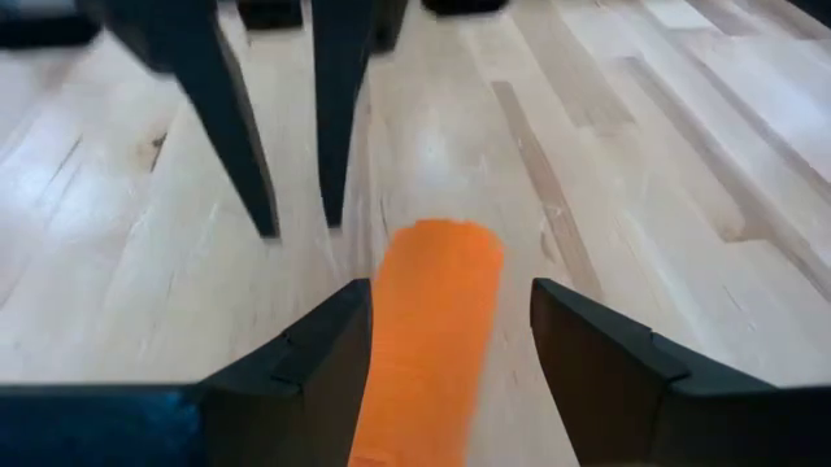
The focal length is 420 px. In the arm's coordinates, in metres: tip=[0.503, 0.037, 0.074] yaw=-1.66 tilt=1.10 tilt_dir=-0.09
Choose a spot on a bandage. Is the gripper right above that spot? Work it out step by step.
Bandage: at (431, 323)
Spot straight below the gripper: (445, 379)
Error right in the picture ≈ -0.004 m
Error up in the picture ≈ 0.020 m
Picture right, in the arm's axes = (cos(yaw), sin(yaw)) = (cos(-1.66), sin(-1.66)) = (-0.089, -0.996)
Picture up, in the arm's axes = (-sin(yaw), cos(yaw)) = (0.996, -0.089)
Move = error right × picture right + error up × picture up = -0.004 × (-0.089, -0.996) + 0.020 × (0.996, -0.089) = (0.020, 0.002) m
Target = tip + move = (0.503, 0.037) + (0.020, 0.002) = (0.523, 0.039) m
Length of the move = √(0.020² + 0.002²) = 0.02010 m
Lined up (within 0.02 m)? 0.02010 ≥ 0.02, so no
